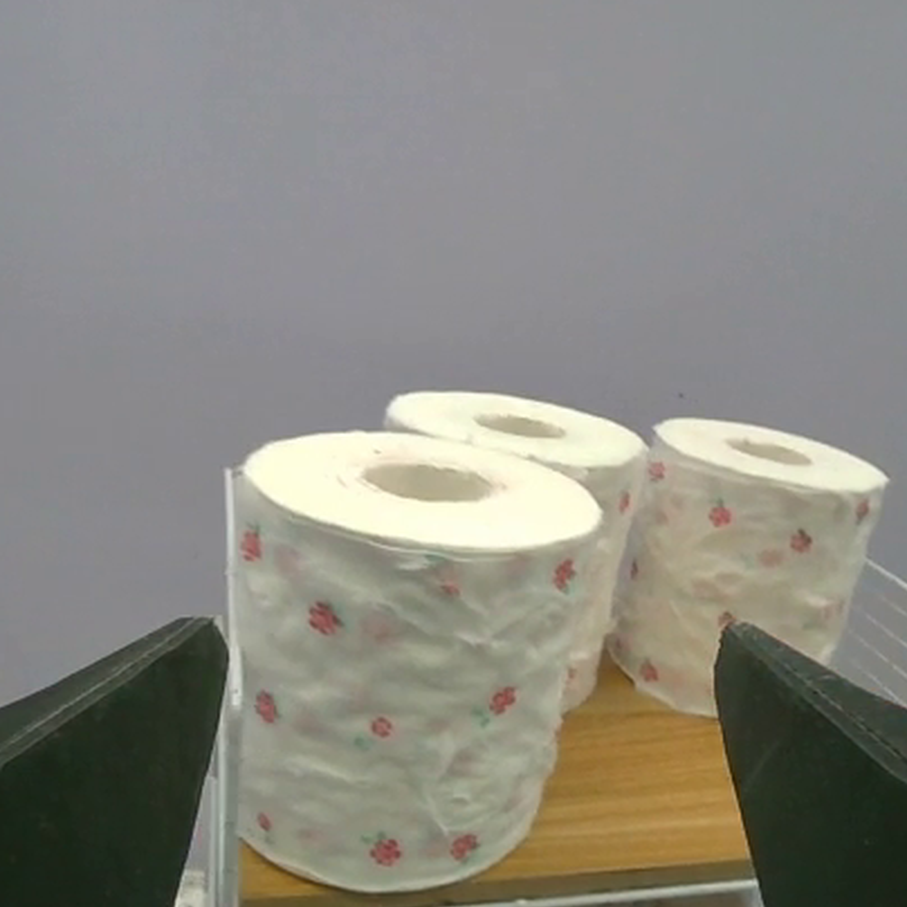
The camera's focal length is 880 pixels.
Input: Should the end effector go left or right so it's aligned with the white roll near column 407, row 580? Return JSON.
Output: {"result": "left"}
Input: How far in front of the tool tip does the white roll near column 407, row 580 sit along the gripper's pointing direction, ignoring sideways offset? Report lengths in mm. Return JSON.
Output: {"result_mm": 58}
